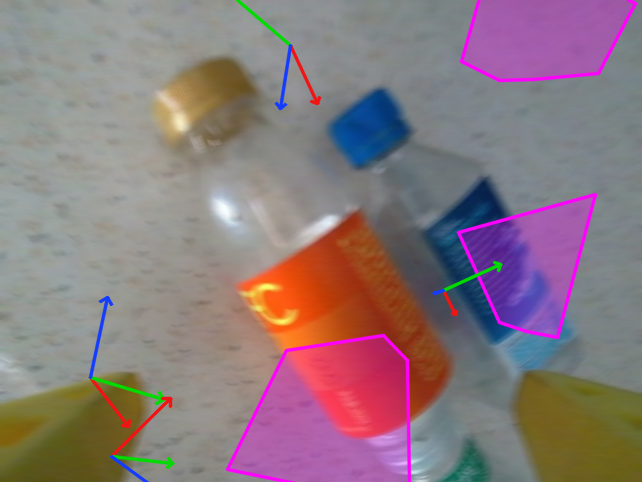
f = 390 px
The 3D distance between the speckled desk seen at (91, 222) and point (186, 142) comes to 6 cm.
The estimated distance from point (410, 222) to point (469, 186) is 3 cm.
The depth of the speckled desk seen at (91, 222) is 16 cm.
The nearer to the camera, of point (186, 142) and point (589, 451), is point (589, 451).
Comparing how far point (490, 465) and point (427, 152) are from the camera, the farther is point (490, 465).
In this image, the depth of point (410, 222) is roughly 16 cm.
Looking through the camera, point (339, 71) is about 20 cm away.
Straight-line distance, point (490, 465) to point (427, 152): 19 cm.
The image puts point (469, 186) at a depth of 16 cm.
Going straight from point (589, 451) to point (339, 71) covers 18 cm.
